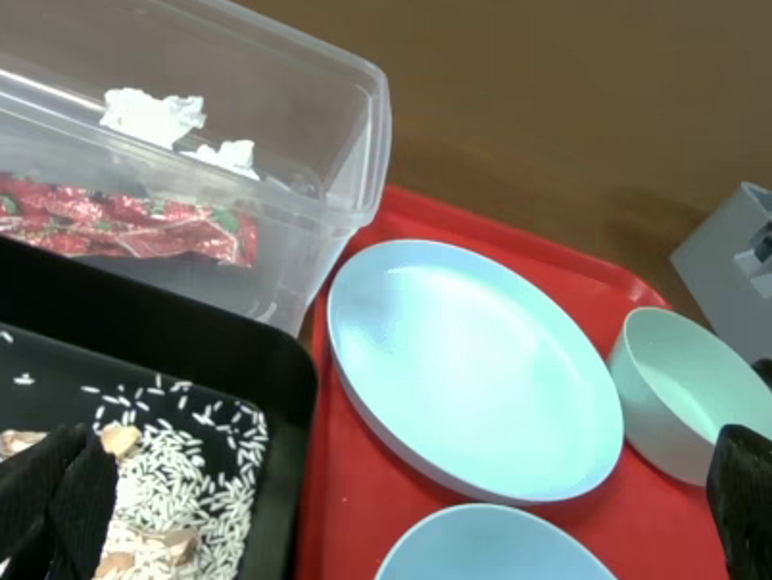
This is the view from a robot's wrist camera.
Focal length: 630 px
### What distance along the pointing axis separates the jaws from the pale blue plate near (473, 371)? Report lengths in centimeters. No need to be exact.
23

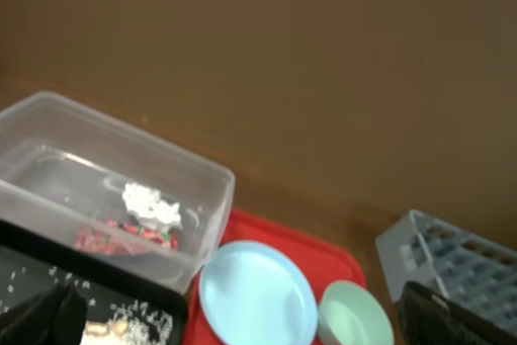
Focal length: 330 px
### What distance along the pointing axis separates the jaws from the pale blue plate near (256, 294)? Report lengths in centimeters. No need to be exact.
30

